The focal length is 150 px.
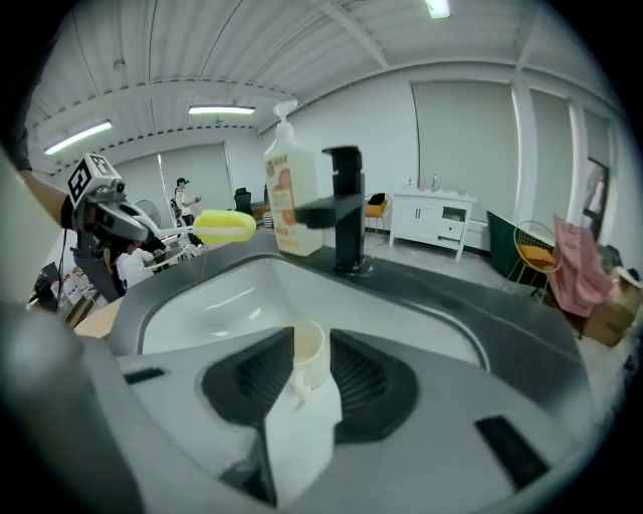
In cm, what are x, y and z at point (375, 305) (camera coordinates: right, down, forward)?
(8.7, 7.0, 20.1)

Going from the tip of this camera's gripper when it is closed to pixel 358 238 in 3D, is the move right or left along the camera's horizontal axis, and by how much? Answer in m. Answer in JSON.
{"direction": "right", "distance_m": 0.074}

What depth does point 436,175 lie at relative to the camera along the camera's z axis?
5.139 feet

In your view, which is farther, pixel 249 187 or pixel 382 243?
pixel 249 187

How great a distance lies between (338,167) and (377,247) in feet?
6.768

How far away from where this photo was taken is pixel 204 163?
3008 millimetres

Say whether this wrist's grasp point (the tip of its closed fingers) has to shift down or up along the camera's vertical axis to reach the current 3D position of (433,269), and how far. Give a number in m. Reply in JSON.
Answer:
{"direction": "down", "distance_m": 0.093}

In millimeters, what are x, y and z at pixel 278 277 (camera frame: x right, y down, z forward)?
(-80, 48, 340)

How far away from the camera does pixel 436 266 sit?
4.805 feet

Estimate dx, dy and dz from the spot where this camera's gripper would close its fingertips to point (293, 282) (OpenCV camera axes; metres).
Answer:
(-0.035, 0.002, 0.206)

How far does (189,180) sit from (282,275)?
4.430 m

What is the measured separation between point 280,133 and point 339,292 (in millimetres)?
310

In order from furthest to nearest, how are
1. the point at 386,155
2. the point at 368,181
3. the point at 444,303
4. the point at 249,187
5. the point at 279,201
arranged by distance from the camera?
the point at 249,187 > the point at 368,181 > the point at 386,155 > the point at 279,201 > the point at 444,303

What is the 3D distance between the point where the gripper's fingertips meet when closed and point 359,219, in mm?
168

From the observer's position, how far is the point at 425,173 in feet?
5.858

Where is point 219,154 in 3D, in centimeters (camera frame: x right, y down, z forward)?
(-249.1, -271.2, 316.5)

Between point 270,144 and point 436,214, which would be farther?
point 270,144

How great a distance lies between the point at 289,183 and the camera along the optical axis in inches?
9.82

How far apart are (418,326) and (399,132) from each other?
2.727 metres

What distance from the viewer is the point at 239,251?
0.396 m

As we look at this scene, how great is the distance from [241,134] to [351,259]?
192.41 inches

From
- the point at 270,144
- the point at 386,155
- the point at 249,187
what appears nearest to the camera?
the point at 386,155

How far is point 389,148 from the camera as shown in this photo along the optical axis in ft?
6.203

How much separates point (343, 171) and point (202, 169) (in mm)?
4567

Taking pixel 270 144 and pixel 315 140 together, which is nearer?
pixel 315 140

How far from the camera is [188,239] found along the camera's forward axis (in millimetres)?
3073

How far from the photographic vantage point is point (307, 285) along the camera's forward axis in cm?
28.6
